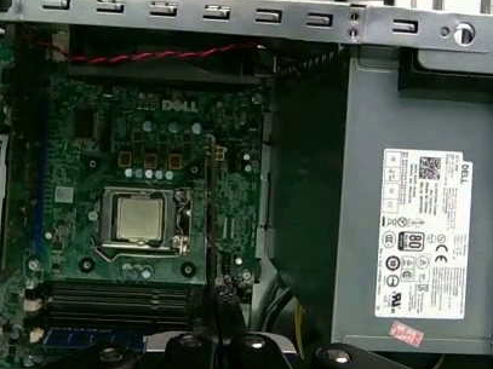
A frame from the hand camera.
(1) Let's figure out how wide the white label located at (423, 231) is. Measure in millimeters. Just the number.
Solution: 42
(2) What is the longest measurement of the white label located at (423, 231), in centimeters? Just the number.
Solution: 7.8
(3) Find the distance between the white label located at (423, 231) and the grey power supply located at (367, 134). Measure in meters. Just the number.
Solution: 0.052
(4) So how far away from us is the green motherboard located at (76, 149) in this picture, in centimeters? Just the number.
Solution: 35.3
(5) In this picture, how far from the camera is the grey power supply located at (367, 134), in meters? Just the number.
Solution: 0.218
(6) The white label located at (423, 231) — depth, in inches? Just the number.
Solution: 8.6
